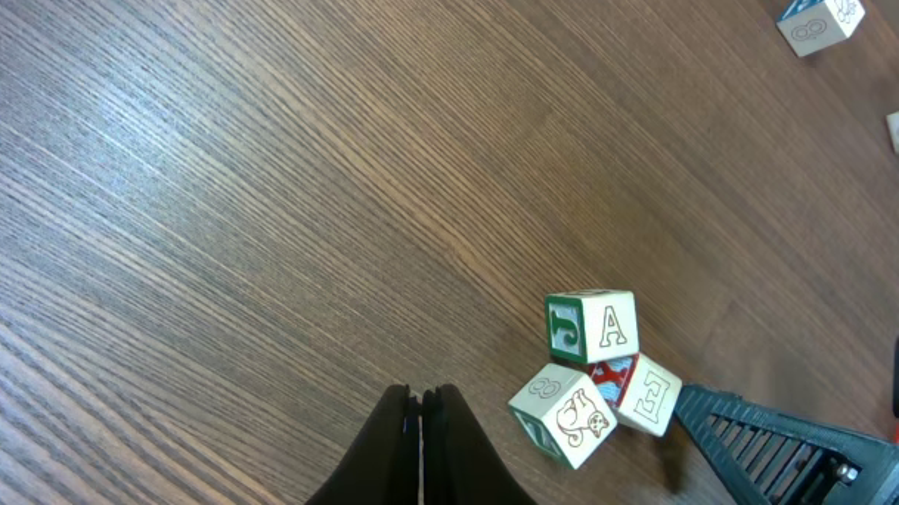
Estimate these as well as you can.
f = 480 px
**Question:** In the left-right direction, how far is the lettered cube at (560, 408) from the fingers? Round it. Spell it out.
**Answer:** Right by two inches.

**Question:** From the tips of the fingers, how far forward along the approach axis is the lettered cube at (560, 408)? Round it. Spell it out.
**Answer:** Three inches.

